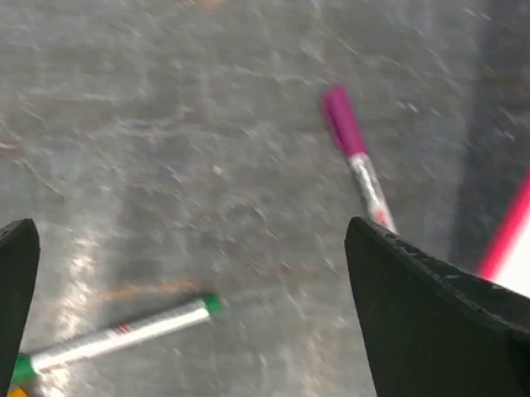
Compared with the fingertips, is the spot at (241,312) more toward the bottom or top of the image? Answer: The spot at (241,312) is nearer the bottom of the image than the fingertips.
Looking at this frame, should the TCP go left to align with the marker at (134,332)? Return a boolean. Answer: True
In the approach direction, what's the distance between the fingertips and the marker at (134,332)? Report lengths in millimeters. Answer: Still 29 millimeters.
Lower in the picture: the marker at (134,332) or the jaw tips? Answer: The marker at (134,332) is lower in the picture.
